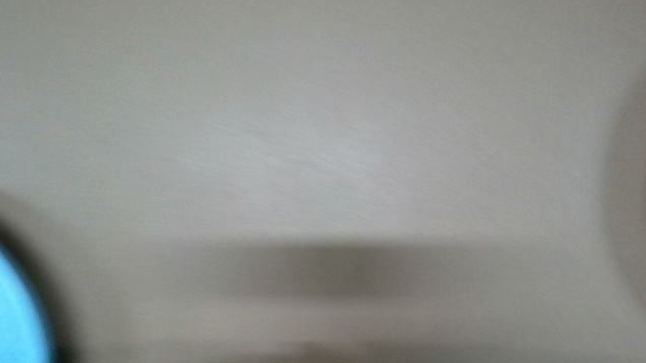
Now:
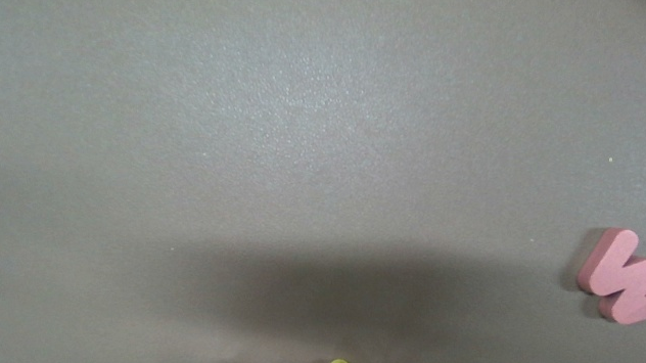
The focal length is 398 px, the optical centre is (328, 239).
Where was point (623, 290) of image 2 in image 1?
out of view
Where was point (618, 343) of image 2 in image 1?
out of view
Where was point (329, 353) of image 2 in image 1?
out of view
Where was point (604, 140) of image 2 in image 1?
out of view
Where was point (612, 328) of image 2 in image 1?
out of view
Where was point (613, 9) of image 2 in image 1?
out of view
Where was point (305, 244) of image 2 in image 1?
out of view
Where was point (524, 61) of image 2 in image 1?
out of view
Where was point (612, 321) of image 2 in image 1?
out of view
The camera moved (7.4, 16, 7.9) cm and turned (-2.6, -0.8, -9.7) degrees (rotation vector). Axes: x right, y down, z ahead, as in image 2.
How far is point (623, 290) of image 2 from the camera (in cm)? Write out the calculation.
Same point in image 1: out of view, so can't triangulate
Depth ≈ 14.2 cm
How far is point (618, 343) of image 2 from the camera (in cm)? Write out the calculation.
Same point in image 1: out of view, so can't triangulate
Depth ≈ 15.1 cm
